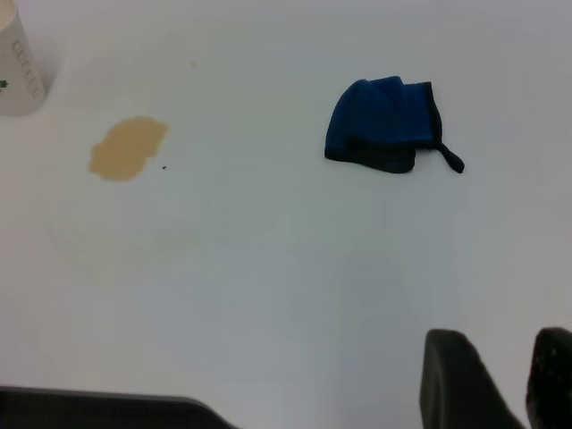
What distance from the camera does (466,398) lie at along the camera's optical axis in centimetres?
9.4

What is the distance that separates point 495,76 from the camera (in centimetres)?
66.2

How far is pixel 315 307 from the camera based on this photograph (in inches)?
20.12

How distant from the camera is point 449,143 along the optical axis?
2.002ft

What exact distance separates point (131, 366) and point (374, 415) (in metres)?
0.215

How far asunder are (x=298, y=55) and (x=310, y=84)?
0.053 meters

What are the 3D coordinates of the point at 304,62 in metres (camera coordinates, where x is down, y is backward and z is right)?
(-0.199, -0.689, 0.029)

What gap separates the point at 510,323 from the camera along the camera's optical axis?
0.495 meters

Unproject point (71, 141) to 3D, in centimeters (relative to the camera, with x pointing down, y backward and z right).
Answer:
(-8.9, -63.2, -24.2)

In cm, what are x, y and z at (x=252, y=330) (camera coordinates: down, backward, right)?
(10.2, -50.1, -2.6)

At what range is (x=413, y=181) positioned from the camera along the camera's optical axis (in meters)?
0.584

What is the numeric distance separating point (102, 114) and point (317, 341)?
1.235 feet

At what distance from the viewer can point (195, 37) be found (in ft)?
2.368

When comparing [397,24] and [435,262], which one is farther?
[397,24]

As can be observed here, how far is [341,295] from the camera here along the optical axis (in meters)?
0.516

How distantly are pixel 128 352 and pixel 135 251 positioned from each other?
105mm

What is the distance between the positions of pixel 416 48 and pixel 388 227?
27.2 centimetres

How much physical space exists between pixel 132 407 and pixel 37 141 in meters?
0.338

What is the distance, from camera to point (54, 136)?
0.637 metres

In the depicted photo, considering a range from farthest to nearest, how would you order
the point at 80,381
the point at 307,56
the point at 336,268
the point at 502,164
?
the point at 307,56
the point at 502,164
the point at 336,268
the point at 80,381

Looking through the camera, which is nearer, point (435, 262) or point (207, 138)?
point (435, 262)

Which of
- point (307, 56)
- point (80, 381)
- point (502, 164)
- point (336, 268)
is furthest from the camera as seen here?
point (307, 56)

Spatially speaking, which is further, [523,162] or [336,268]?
[523,162]
